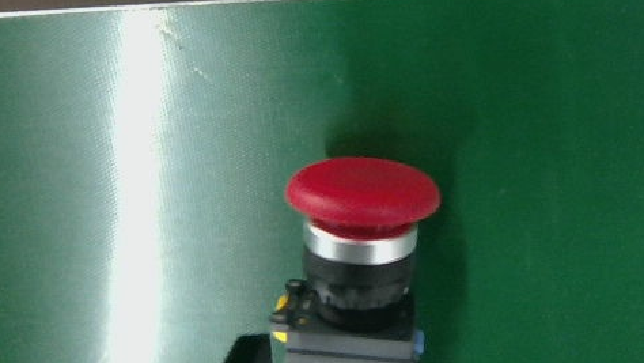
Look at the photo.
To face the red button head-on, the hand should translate 2.5 centimeters left and 3.8 centimeters up.
